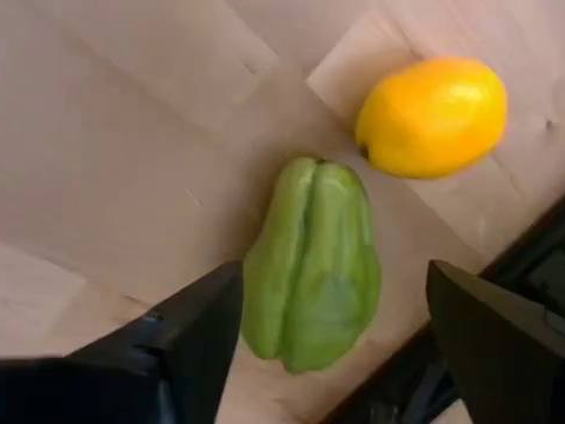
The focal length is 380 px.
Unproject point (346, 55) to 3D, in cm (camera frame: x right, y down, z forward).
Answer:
(3.0, -7.2, 17.5)

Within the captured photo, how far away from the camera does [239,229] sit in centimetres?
20.5

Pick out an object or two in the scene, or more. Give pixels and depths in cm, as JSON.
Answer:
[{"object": "green vegetable", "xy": [313, 265], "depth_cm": 15.9}]

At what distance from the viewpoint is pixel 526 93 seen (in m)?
0.203

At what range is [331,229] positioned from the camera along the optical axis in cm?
15.8

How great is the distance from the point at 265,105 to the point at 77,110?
0.079m

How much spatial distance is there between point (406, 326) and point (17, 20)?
0.269 m

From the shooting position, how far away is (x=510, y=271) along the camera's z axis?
9.74 inches

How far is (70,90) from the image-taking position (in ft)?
0.525

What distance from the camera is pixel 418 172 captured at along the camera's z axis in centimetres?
17.6

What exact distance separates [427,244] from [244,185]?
123 mm

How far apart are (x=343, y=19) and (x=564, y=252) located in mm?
198

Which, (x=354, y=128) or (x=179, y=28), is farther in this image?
(x=354, y=128)

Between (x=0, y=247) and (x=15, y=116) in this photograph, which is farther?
(x=0, y=247)

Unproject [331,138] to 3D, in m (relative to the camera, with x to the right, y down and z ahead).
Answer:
(0.025, -0.037, 0.192)

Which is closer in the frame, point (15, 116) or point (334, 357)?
point (15, 116)

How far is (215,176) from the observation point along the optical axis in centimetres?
18.9

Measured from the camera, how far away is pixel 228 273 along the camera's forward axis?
9.5 centimetres
